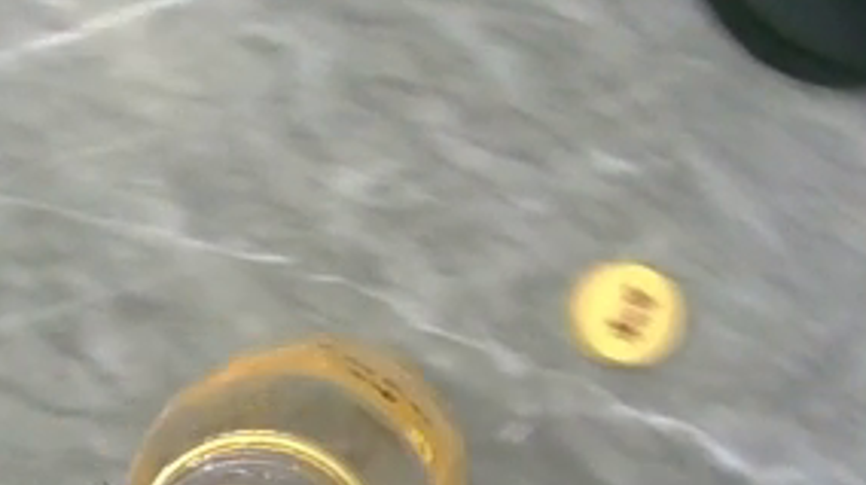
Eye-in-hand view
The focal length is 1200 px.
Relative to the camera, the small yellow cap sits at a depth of 34.6 centimeters.
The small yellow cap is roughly 3.6 centimeters across.
